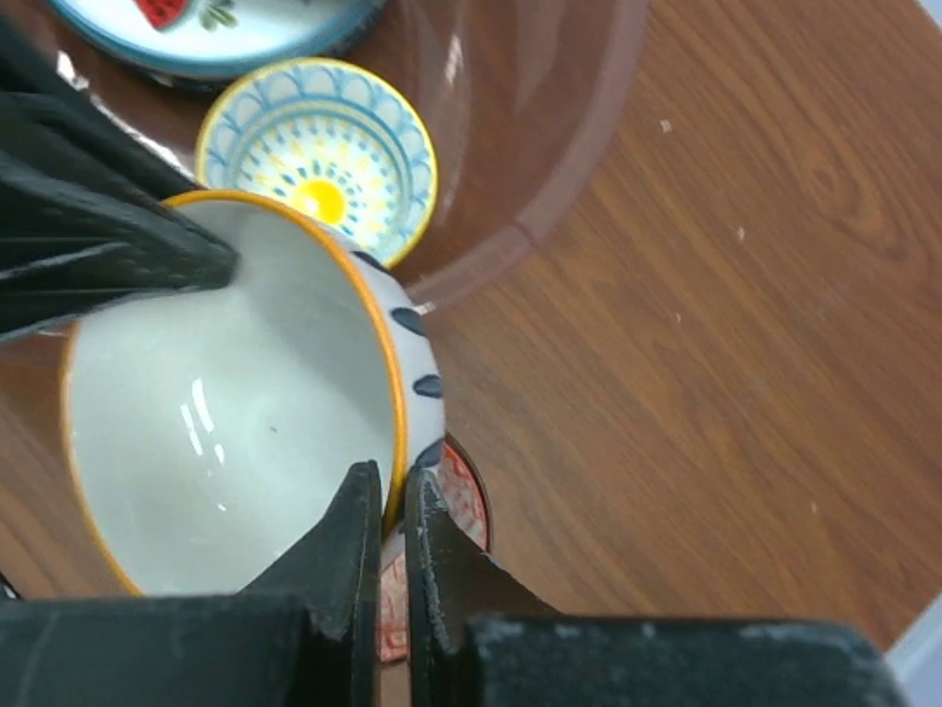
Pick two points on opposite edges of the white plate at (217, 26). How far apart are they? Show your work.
Physical span ≈ 15.2 cm
Edges: (75, 26), (366, 26)
Span in the image = 366 − 75 = 291 px
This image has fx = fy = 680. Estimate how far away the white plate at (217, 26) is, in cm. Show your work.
Distance from the camera = focal length × physical span ÷ span in the image = 680 × 15.2 ÷ 291 = 35.5 cm
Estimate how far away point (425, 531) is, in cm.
10.4
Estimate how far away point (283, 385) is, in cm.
19.7
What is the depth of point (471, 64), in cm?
41.9
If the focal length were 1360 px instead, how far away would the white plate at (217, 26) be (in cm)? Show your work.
Distance from the camera = focal length × physical span ÷ span in the image = 1360 × 15.2 ÷ 291 = 71.0 cm
